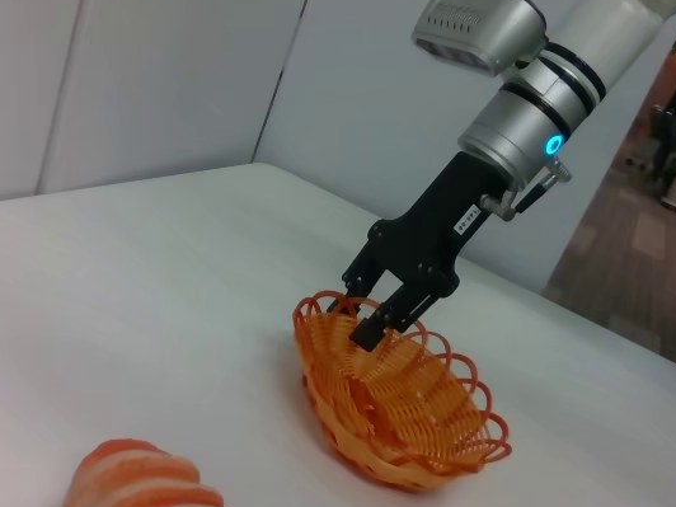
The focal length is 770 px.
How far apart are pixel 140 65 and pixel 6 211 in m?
0.182

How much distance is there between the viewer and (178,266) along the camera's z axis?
597mm

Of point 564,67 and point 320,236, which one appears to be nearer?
point 564,67

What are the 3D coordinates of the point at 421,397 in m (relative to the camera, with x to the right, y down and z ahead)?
(0.051, 0.089, 0.480)

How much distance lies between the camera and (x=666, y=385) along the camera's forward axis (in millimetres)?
746

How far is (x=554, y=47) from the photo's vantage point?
45.9 cm

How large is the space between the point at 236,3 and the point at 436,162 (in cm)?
28.4

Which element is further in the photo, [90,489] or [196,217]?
[196,217]

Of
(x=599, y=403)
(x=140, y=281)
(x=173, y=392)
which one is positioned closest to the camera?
(x=173, y=392)

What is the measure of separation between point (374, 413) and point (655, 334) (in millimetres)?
2183

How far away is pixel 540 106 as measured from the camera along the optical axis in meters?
0.451

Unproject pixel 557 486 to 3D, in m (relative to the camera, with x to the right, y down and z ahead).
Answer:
(0.140, 0.149, 0.502)

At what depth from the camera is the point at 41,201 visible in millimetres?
615

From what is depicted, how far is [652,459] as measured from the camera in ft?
1.928

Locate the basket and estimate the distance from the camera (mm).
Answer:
[404,408], 468 mm

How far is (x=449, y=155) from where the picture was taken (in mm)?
888

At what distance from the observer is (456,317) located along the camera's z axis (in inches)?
28.04

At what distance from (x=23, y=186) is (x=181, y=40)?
0.681 ft
